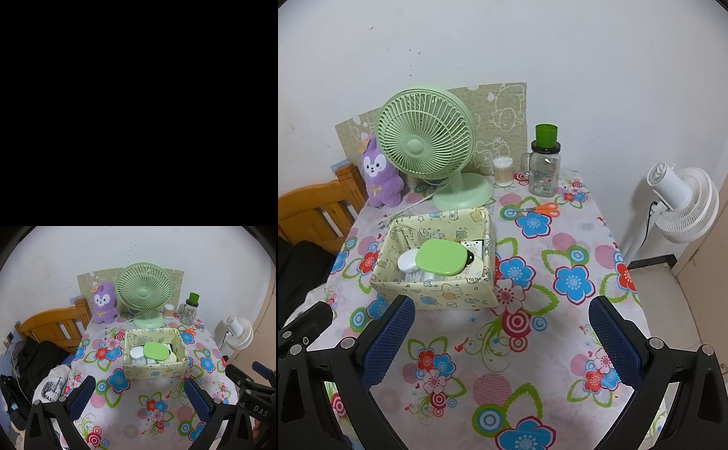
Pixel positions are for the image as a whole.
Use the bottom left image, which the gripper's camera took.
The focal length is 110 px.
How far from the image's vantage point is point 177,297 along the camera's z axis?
569mm

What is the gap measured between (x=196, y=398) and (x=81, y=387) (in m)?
0.105

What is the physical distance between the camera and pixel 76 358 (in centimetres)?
41.0

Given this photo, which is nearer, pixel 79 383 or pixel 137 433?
pixel 137 433

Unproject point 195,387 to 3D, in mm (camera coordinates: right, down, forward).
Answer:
(52, 38, 83)

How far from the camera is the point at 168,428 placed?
0.240m

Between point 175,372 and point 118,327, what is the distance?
1.180ft

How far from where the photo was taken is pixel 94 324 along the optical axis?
0.566m

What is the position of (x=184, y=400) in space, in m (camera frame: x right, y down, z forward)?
(0.151, 0.180, 0.297)

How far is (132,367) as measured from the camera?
284 millimetres

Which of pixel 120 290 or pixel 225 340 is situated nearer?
pixel 120 290

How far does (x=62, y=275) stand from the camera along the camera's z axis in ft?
1.265

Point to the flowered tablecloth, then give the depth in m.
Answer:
[121,424], 0.252 m

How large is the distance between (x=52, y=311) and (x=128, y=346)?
2.039ft

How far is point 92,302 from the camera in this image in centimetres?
56.0

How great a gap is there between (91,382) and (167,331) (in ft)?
1.112

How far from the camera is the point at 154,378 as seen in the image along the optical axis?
0.344 metres

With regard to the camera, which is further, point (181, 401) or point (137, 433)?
point (181, 401)
